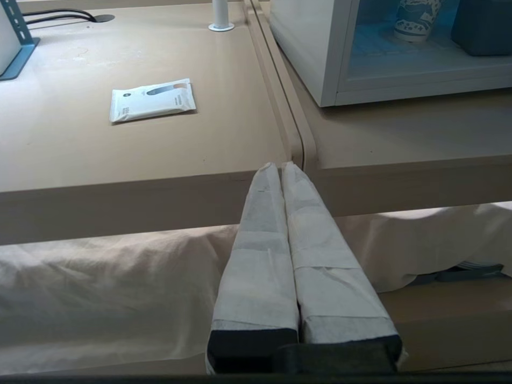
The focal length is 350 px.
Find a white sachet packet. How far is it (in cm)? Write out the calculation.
Location: (160, 99)
Opposite edges: (111, 107), (192, 94)
Span in pixels = √((192 − 111)² + (107 − 94)²) = 82 px
Real span ≈ 12.3 cm
Depth = focal length × real span ÷ span in pixels = 350 × 12.3 ÷ 82 = 52.5 cm
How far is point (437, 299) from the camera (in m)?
0.84
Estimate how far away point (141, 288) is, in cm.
73.6
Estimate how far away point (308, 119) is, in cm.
49.8
